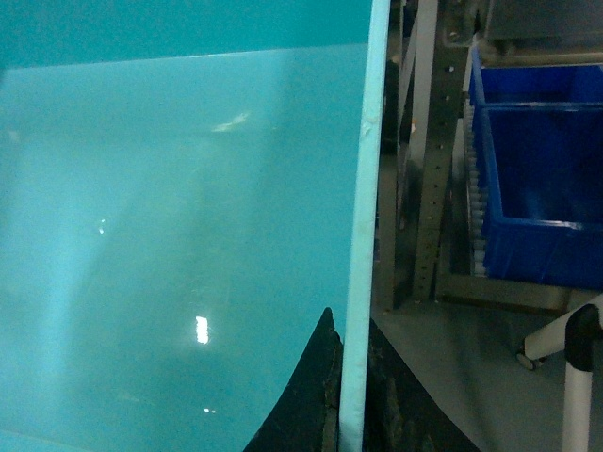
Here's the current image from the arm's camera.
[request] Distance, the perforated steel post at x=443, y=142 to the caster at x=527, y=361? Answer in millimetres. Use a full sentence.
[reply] From the perforated steel post at x=443, y=142 to the caster at x=527, y=361 it is 611 millimetres.
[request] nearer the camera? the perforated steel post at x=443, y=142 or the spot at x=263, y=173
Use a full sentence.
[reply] When the perforated steel post at x=443, y=142 and the spot at x=263, y=173 are compared by distance to the camera, the closer is the spot at x=263, y=173.
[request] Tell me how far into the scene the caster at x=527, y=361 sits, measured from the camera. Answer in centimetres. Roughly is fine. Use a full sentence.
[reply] The caster at x=527, y=361 lies at roughly 93 centimetres from the camera.
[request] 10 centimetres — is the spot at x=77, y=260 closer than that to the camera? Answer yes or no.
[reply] no
